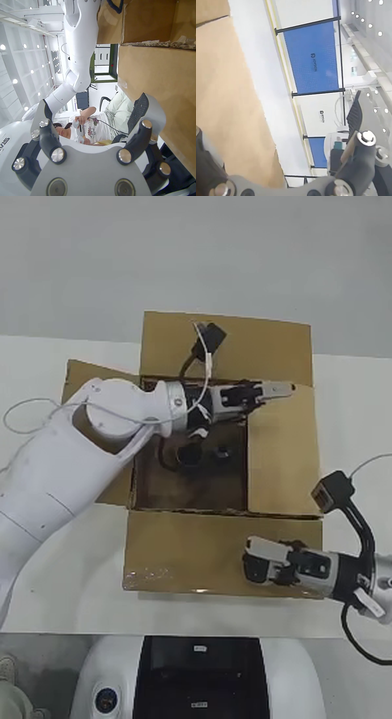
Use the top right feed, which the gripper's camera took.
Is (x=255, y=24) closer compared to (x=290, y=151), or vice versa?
(x=255, y=24)

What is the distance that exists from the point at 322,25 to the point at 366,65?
5017 millimetres

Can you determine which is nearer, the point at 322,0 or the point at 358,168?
the point at 358,168

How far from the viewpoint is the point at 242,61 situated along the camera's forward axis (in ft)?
0.606

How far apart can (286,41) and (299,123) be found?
2023 mm

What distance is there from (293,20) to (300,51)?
1.841 feet

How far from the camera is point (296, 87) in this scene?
135.50 inches

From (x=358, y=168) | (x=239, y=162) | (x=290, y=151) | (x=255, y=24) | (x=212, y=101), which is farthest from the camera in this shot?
(x=290, y=151)

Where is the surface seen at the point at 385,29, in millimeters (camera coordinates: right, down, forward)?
(3711, -2758, 6278)

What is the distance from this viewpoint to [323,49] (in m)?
2.802

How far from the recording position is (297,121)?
12.580 feet

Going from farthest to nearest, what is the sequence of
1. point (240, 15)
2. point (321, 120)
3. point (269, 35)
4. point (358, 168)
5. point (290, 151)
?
point (321, 120)
point (290, 151)
point (269, 35)
point (240, 15)
point (358, 168)

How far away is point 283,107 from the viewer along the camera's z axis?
3.042m

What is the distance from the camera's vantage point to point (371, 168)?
2.91 inches

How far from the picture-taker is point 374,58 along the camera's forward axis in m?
6.989

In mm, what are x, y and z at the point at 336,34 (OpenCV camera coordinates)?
(714, -1068, 2608)

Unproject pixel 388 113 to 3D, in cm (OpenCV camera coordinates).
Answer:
(362.0, 58.8, 619.9)

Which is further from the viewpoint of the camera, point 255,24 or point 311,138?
point 311,138

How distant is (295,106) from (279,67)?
112.8 cm

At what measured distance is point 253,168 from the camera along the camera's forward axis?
204mm

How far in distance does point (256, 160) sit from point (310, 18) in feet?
8.830

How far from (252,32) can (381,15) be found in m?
6.509

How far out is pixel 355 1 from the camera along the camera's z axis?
6.642m
